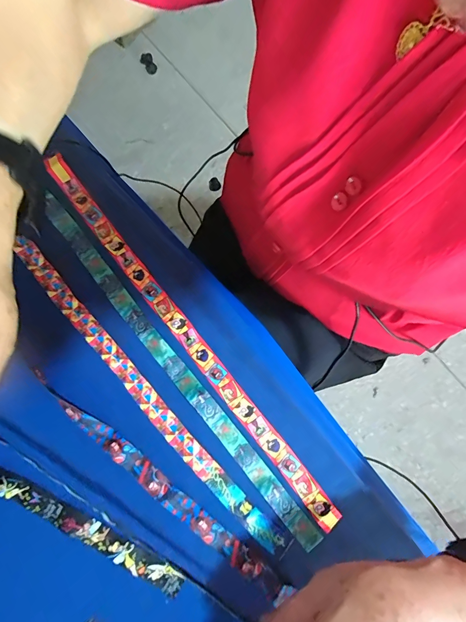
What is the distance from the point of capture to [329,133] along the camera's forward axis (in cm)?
21.1

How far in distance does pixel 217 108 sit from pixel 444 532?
58.64 inches

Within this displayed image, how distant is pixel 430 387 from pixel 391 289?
1.014m

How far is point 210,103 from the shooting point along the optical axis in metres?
1.141

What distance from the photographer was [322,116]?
20.8 cm

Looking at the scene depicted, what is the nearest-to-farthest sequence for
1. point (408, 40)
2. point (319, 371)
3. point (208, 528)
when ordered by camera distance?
point (408, 40) < point (208, 528) < point (319, 371)

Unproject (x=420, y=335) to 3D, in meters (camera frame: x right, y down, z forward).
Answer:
(0.221, 0.028, 0.391)

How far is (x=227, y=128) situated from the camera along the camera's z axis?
4.133ft

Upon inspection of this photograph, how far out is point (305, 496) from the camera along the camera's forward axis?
0.999 ft

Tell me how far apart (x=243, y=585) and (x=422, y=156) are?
350 mm

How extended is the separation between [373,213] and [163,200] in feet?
3.455

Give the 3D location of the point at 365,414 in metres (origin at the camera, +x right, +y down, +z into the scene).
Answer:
(0.407, 0.317, 1.021)

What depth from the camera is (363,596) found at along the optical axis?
0.202 meters

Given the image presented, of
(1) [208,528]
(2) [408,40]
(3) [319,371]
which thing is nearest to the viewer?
(2) [408,40]

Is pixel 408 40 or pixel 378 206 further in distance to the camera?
pixel 378 206

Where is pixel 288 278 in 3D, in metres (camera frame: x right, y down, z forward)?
(0.067, -0.039, 0.403)

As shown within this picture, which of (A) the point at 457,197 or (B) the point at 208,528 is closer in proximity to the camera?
(A) the point at 457,197

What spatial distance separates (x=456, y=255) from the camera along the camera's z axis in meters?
0.187

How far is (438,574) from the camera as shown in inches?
7.97

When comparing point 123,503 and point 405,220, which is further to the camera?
point 123,503

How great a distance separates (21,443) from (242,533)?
217 mm

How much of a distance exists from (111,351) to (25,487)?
0.140 meters

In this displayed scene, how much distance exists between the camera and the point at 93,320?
0.338m
